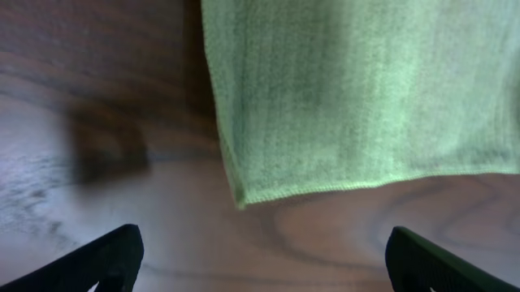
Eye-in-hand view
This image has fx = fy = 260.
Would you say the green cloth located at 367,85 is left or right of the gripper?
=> right
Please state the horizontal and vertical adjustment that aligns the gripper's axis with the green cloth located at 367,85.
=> 6.7 cm to the right / 3.4 cm up
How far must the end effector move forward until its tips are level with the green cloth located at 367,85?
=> 9.5 cm
